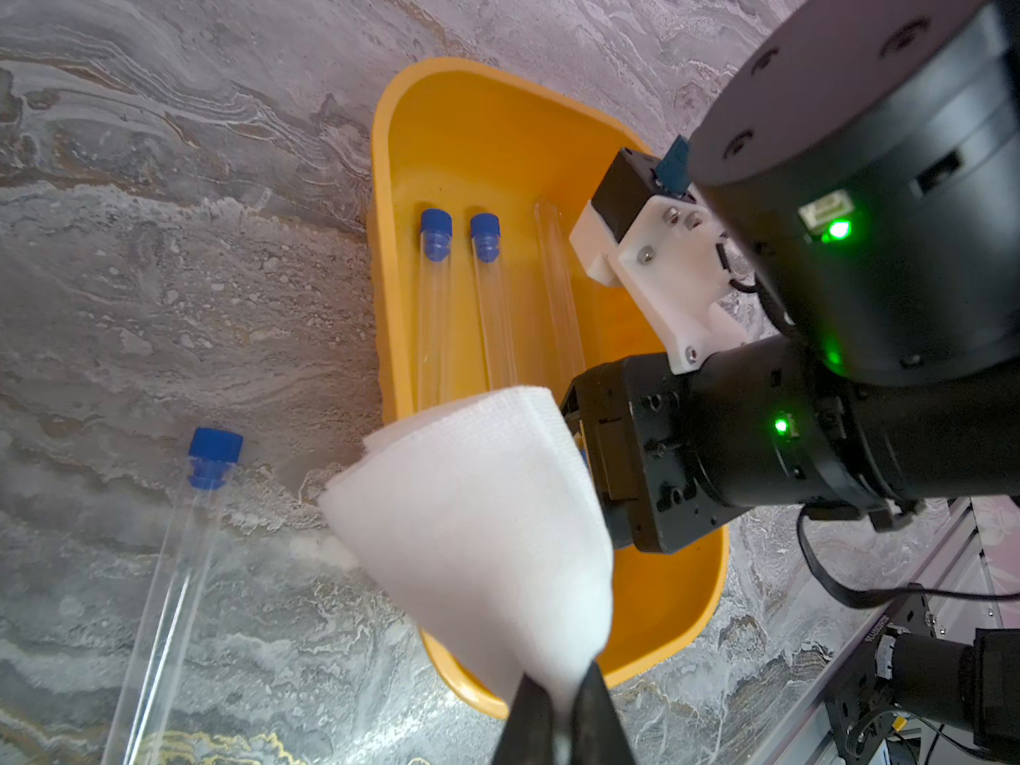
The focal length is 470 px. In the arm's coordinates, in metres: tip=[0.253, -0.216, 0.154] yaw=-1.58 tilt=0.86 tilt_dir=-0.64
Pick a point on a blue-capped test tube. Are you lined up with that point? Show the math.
Blue-capped test tube: pixel (486, 235)
Going straight down, the gripper lands at: (381, 588)
Gap right in the picture ≈ 0.037 m
Gap up in the picture ≈ 0.166 m
Picture right, in the arm's axes = (cos(yaw), sin(yaw)) = (cos(-1.58), sin(-1.58)) = (-0.009, -1.000)
Picture up, in the arm's axes = (-sin(yaw), cos(yaw)) = (1.000, -0.009)
Move = gap right × picture right + gap up × picture up = 0.037 × (-0.009, -1.000) + 0.166 × (1.000, -0.009) = (0.166, -0.038) m
New position = tip + move = (0.253, -0.216) + (0.166, -0.038) = (0.419, -0.254) m
Distance to move = √(0.166² + (-0.038)²) = 0.170 m
Lined up (within 0.02 m)? 0.170 ≥ 0.02, so no
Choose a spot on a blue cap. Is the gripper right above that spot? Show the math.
Blue cap: pixel (214, 446)
Going straight down, the gripper lands at: (381, 588)
Gap right in the picture ≈ -0.067 m
Gap up in the picture ≈ 0.054 m
Picture right, in the arm's axes = (cos(yaw), sin(yaw)) = (cos(-1.58), sin(-1.58)) = (-0.009, -1.000)
Picture up, in the arm's axes = (-sin(yaw), cos(yaw)) = (1.000, -0.009)
Move = gap right × picture right + gap up × picture up = -0.067 × (-0.009, -1.000) + 0.054 × (1.000, -0.009) = (0.055, 0.067) m
New position = tip + move = (0.253, -0.216) + (0.055, 0.067) = (0.308, -0.149) m
Distance to move = √(0.055² + 0.067²) = 0.087 m
Lined up (within 0.02 m)? 0.087 ≥ 0.02, so no
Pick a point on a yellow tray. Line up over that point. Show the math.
Yellow tray: pixel (481, 142)
Going straight down, the gripper lands at: (381, 588)
Gap right in the picture ≈ 0.026 m
Gap up in the picture ≈ 0.203 m
Picture right, in the arm's axes = (cos(yaw), sin(yaw)) = (cos(-1.58), sin(-1.58)) = (-0.009, -1.000)
Picture up, in the arm's axes = (-sin(yaw), cos(yaw)) = (1.000, -0.009)
Move = gap right × picture right + gap up × picture up = 0.026 × (-0.009, -1.000) + 0.203 × (1.000, -0.009) = (0.203, -0.028) m
New position = tip + move = (0.253, -0.216) + (0.203, -0.028) = (0.456, -0.244) m
Distance to move = √(0.203² + (-0.028)²) = 0.205 m
Lined up before moving (within 0.02 m)? 0.205 ≥ 0.02, so no
